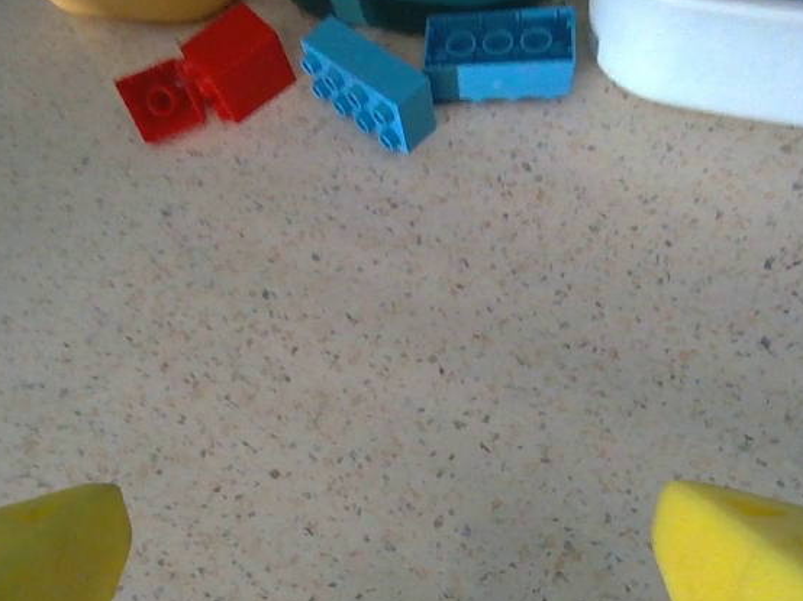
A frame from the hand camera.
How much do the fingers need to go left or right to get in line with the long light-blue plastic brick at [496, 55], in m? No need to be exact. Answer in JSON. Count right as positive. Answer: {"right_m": 0.05}
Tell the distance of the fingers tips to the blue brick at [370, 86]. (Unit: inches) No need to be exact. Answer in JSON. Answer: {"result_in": 7}
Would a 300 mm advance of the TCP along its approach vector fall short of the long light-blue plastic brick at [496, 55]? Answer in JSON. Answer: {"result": false}
